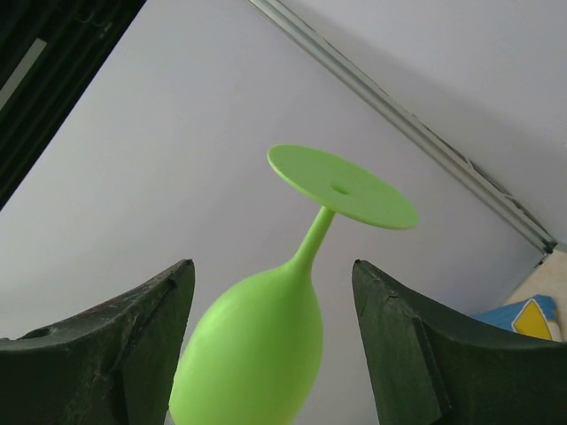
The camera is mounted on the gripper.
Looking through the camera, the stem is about 17 centimetres away.
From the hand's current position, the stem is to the right.
